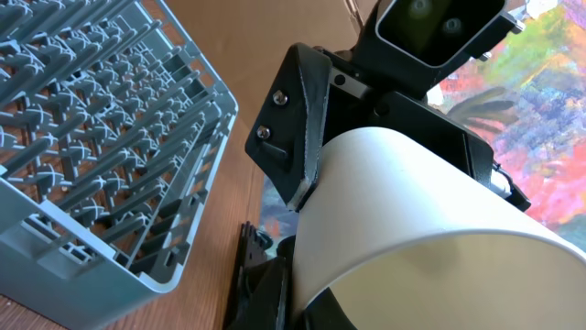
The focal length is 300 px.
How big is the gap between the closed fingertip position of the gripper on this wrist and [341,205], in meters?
0.032

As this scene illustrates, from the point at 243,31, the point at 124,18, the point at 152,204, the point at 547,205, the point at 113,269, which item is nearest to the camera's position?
the point at 113,269

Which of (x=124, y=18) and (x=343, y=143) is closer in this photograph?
(x=343, y=143)

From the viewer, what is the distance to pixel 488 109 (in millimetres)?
1011

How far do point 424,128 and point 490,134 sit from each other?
1.094 m

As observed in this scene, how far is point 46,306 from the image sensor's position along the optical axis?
0.259 m

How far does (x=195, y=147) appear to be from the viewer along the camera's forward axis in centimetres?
52.7

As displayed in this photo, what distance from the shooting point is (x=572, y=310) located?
0.086 meters

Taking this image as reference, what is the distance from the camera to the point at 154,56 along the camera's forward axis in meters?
0.592

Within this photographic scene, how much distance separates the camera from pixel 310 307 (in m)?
0.063

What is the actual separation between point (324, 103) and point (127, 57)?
511 mm

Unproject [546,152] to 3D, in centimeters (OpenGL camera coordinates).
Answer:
(93.7, 4.9, -109.2)

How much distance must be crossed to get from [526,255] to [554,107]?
126.2cm

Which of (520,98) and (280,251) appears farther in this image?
(520,98)

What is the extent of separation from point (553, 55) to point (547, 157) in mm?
383

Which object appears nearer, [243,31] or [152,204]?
[152,204]

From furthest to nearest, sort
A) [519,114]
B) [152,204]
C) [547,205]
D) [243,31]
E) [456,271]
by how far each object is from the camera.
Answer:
[547,205], [519,114], [243,31], [152,204], [456,271]

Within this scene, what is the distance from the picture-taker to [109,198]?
0.366 metres

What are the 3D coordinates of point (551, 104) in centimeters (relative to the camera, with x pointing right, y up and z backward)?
(87.8, 21.0, -100.2)

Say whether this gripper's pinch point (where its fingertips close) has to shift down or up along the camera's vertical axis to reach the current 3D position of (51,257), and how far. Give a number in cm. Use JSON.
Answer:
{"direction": "down", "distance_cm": 4.0}

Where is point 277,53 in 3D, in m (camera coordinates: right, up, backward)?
(-0.045, 0.318, -0.843)

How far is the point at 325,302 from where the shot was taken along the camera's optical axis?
0.211ft

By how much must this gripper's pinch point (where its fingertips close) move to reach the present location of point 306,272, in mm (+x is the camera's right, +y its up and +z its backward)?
(4, 10, 28)

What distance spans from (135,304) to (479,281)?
282 millimetres

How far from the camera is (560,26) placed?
2.901 feet

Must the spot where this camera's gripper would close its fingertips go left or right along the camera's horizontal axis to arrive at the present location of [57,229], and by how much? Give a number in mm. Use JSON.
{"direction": "left", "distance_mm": 189}

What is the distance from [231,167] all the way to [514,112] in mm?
978
